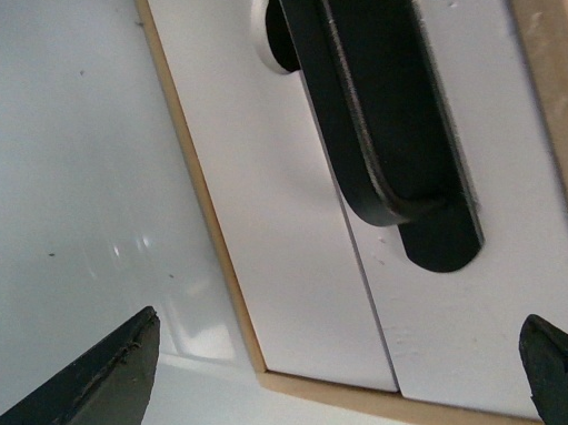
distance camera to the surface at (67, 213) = 23 centimeters
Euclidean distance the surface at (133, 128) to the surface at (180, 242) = 7 centimeters
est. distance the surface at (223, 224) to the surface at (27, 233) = 10 centimeters
